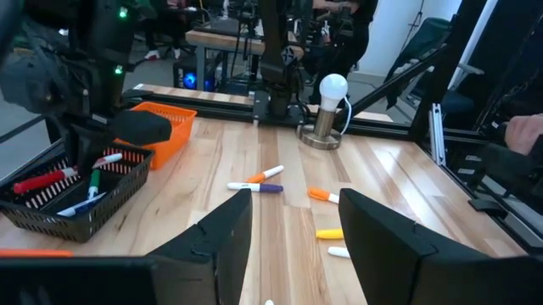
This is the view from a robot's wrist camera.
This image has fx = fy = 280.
Prompt: If I poke the green marker at (95, 182) on its right side, will it slide toward the centre of the photo?
Response: no

Prompt: With left and right reversed by mistake, which of the yellow marker at (325, 234) or the green marker at (95, 182) would be picked as 'the one on the right'?
Response: the green marker

